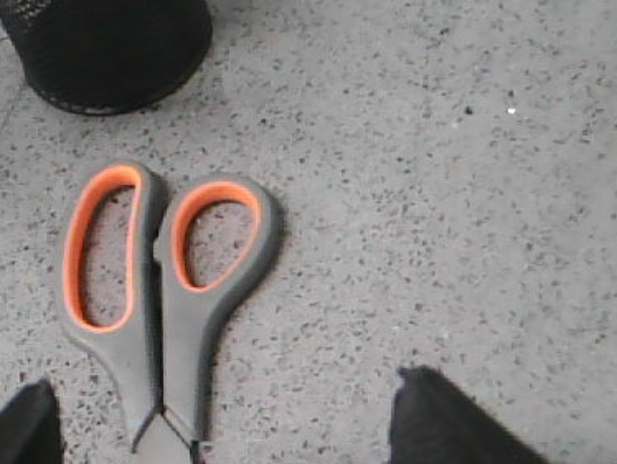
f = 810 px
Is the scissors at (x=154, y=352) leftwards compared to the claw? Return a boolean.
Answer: True
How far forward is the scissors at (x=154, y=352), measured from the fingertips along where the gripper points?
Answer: 0.126 meters.
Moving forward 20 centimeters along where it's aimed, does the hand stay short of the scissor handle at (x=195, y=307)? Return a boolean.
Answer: False
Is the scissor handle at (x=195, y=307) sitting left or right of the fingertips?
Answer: Left.
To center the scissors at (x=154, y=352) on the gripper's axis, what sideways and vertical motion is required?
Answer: 0.024 meters to the left and 0.059 meters down.
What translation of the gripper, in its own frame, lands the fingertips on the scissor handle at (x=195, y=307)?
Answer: 0.011 meters to the left, 0.048 meters down and 0.134 meters forward.
